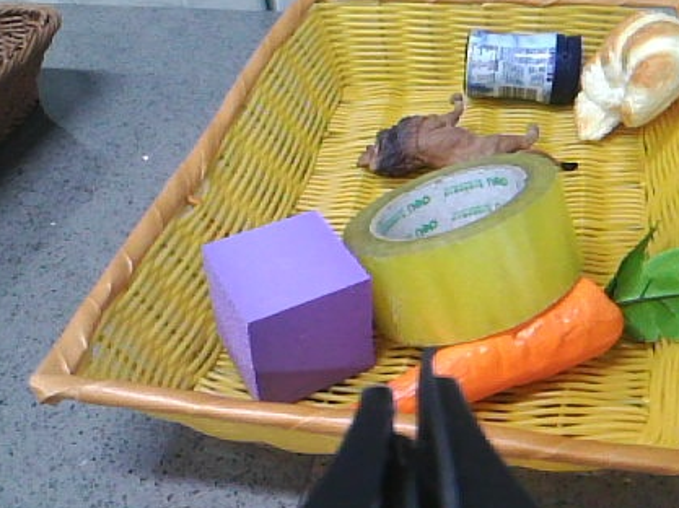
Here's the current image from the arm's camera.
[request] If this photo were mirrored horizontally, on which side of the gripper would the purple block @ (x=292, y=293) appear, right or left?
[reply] right
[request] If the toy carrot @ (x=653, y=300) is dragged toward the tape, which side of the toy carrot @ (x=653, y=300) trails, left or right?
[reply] right
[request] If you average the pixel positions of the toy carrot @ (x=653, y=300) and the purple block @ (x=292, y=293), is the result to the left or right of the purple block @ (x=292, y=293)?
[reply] right
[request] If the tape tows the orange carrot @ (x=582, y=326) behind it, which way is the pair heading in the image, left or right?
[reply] left
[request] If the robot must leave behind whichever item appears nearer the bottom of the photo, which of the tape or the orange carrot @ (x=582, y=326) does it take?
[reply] the tape
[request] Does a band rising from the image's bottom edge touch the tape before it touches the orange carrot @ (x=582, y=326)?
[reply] no
